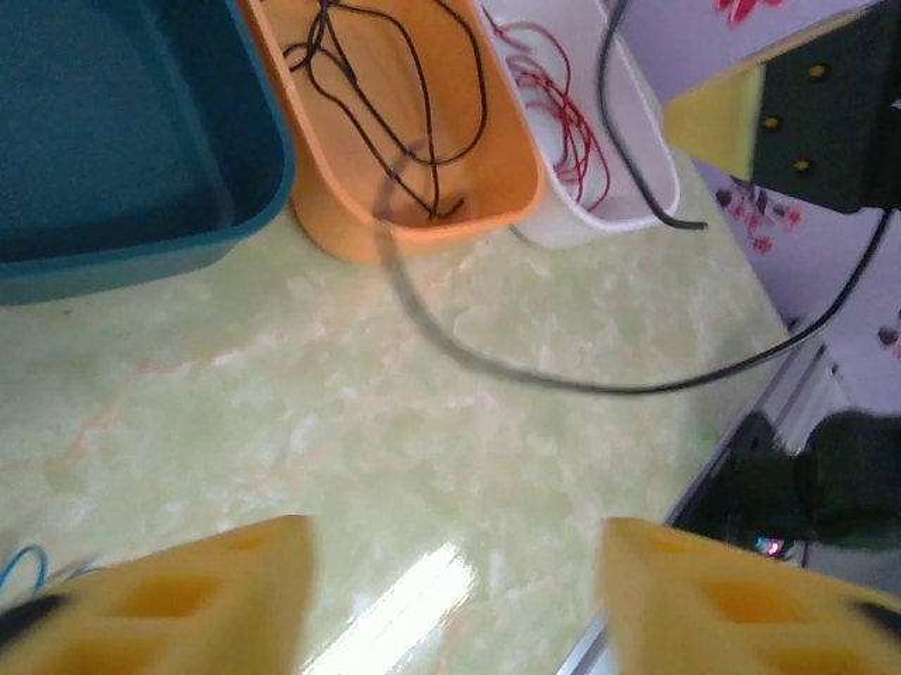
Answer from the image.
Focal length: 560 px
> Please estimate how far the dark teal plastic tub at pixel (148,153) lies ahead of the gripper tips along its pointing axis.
22.2 centimeters or so.
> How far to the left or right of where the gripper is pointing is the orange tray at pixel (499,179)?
Around 2.6 centimeters right.
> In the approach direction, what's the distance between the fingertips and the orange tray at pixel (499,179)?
32.1 centimeters or so.
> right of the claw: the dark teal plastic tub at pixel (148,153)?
Nope
